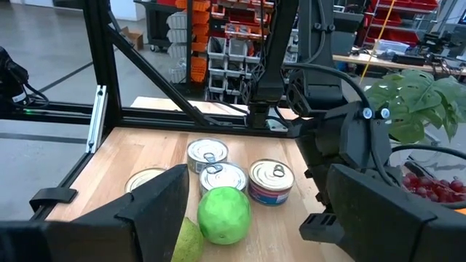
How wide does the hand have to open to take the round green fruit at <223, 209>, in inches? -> 2.9 inches.
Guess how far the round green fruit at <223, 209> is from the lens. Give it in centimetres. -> 31.5 centimetres.
